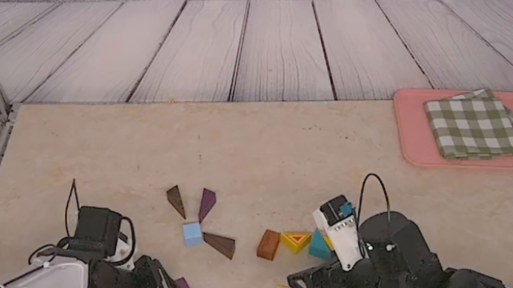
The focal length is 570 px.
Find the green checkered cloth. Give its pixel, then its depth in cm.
(472, 124), 118.0 cm
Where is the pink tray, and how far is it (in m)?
(414, 125), 1.199 m
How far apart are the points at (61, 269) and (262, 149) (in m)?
0.597
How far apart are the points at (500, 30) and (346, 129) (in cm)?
36.2
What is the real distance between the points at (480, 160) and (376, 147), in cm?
20.4
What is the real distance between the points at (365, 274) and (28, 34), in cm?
81.7
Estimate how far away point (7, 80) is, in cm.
122.7
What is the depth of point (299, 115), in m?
1.225
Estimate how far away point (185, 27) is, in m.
1.132
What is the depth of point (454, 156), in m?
1.132
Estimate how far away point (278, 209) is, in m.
1.056
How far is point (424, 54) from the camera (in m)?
1.182
